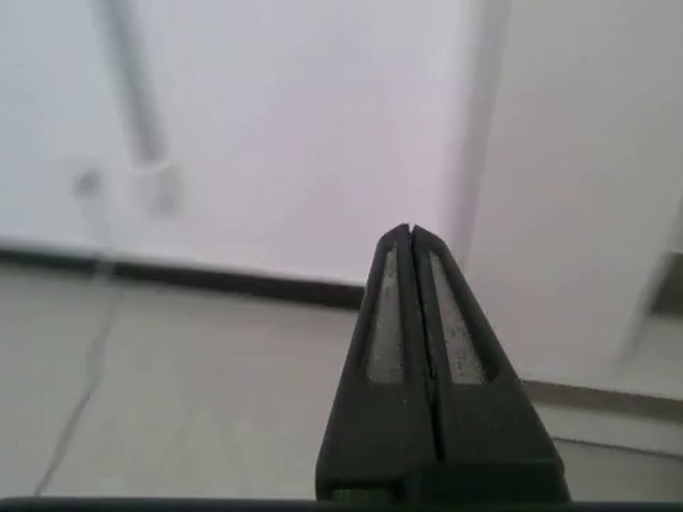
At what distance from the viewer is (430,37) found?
1.897ft

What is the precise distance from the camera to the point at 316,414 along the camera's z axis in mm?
655

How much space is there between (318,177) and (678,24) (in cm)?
47.0

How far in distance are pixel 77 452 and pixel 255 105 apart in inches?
20.75

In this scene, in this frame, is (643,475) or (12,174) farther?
(12,174)

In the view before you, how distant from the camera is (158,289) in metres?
0.847

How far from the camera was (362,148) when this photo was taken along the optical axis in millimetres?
664

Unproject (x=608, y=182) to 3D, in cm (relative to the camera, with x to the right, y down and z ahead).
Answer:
(24.5, -6.7, 40.9)

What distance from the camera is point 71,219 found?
0.822 m

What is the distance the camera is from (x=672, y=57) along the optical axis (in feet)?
1.145

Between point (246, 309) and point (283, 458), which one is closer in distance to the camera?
point (283, 458)

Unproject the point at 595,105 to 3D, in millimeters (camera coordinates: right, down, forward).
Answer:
(214, -127, 377)

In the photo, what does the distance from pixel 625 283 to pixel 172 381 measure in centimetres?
62.0

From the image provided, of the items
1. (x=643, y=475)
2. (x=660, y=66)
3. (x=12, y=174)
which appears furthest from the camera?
(x=12, y=174)

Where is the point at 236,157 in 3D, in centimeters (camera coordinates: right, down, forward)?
(-15.6, -14.8, 70.7)

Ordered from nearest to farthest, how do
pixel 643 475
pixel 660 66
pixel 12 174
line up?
1. pixel 660 66
2. pixel 643 475
3. pixel 12 174

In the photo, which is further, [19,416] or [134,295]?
[134,295]

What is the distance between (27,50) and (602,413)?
3.180 feet

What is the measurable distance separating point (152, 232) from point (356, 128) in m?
0.397

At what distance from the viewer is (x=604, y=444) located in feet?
2.022

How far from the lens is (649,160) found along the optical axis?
39.2cm

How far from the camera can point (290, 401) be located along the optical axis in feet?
2.206

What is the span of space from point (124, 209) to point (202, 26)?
333 millimetres
